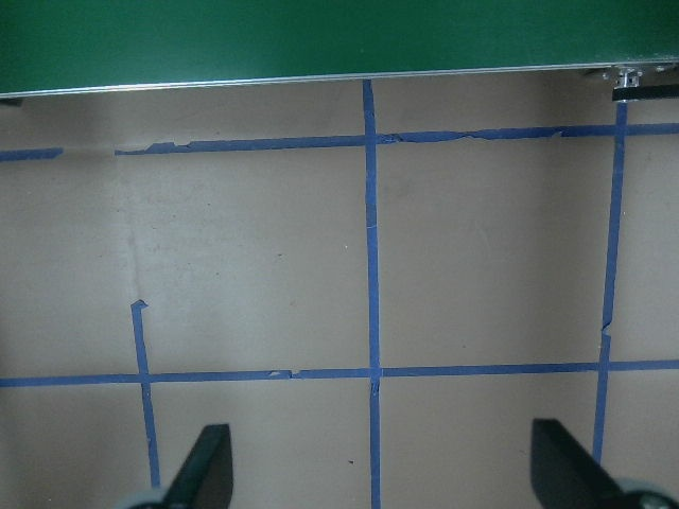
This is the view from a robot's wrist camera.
Depth reading at the surface at (544, 429)?
[A] 26.8 cm
[B] 3.5 cm
[C] 6.9 cm
[D] 13.6 cm
[D] 13.6 cm

Depth reading at the surface at (213, 358)?
[A] 30.0 cm
[B] 52.2 cm
[B] 52.2 cm

Depth reading at the surface at (112, 233)?
[A] 84.5 cm
[B] 17.4 cm
[C] 29.5 cm
[D] 49.9 cm
[D] 49.9 cm

Depth reading at the surface at (45, 58)?
[A] 39.9 cm
[B] 20.3 cm
[C] 78.6 cm
[D] 10.3 cm
[A] 39.9 cm

Depth reading at the surface at (162, 187)?
[A] 48.9 cm
[B] 92.9 cm
[A] 48.9 cm

Depth reading at the surface at (293, 276)?
[A] 26.4 cm
[B] 50.4 cm
[B] 50.4 cm

Find the depth of the surface at (238, 354).
[A] 17.3 cm
[B] 52.1 cm
[C] 30.0 cm
[B] 52.1 cm

